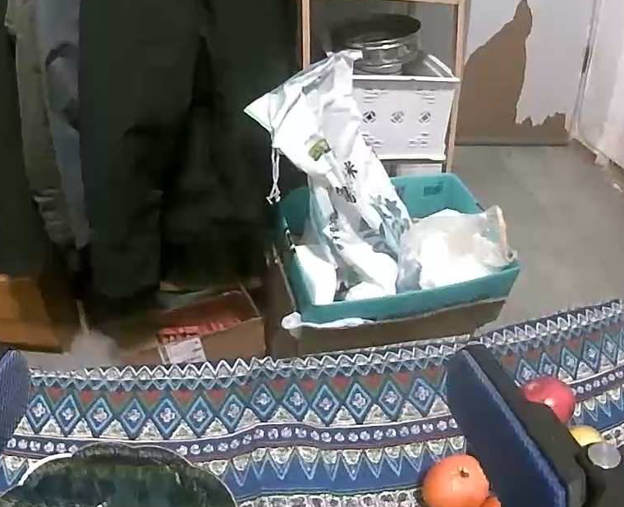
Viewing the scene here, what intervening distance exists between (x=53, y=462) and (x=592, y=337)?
648 mm

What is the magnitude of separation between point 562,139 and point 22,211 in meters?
2.005

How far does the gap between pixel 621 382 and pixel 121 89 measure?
0.733m

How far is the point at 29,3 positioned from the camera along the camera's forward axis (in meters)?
0.495

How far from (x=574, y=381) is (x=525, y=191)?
1202mm

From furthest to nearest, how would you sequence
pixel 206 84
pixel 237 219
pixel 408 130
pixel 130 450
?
pixel 408 130 > pixel 237 219 > pixel 206 84 > pixel 130 450

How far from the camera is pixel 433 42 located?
108.2 cm

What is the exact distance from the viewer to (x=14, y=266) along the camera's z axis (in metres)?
0.682

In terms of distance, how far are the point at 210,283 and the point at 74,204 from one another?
1.245 feet

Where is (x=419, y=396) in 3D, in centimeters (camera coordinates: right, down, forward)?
(12.2, 15.9, 53.6)

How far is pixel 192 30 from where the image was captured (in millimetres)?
582

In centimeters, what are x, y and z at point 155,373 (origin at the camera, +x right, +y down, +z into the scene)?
(-16.9, 13.6, 52.7)

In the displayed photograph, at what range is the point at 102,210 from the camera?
619 mm

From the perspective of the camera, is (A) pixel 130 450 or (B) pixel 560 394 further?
(B) pixel 560 394

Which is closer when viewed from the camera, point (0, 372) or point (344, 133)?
point (0, 372)

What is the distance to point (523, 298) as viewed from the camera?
48.33 inches

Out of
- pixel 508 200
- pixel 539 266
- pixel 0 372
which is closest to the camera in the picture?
pixel 0 372

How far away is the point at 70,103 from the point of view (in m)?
0.562

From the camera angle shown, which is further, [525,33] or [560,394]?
[525,33]

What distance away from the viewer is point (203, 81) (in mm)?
642

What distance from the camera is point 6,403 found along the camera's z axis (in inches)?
3.40

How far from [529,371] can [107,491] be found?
1.599 ft

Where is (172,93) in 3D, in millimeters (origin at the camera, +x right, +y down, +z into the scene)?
(-171, -200, 588)
